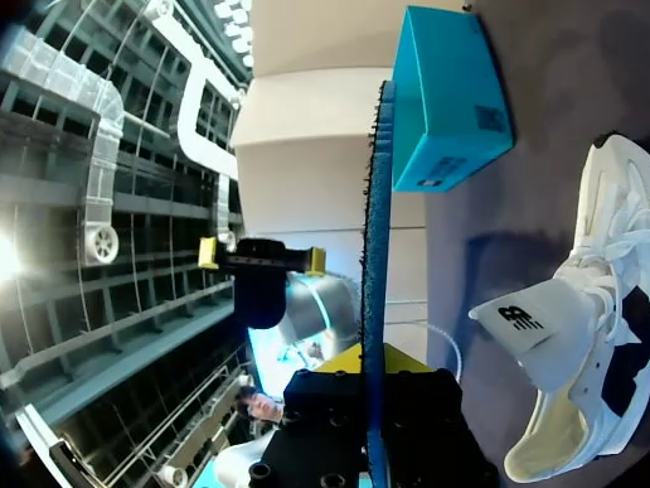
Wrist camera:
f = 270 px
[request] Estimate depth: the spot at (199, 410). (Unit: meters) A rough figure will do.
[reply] The depth is 5.35 m.
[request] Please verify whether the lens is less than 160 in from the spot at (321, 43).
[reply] yes
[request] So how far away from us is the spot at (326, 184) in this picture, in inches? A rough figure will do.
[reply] Maybe 71 in.
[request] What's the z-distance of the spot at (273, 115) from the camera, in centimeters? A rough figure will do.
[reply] 171 cm, roughly.
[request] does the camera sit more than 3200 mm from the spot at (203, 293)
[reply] yes
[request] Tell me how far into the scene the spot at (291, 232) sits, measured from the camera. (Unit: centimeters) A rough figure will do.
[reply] The spot at (291, 232) sits about 201 cm away.
